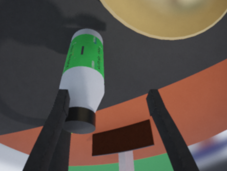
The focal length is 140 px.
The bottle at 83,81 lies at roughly 12.4 cm from the camera.
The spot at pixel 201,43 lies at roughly 21.1 cm from the camera.
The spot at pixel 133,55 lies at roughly 22.6 cm from the camera.
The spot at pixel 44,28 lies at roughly 17.3 cm from the camera.
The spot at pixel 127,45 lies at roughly 21.0 cm from the camera.
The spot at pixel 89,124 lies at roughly 11.3 cm from the camera.
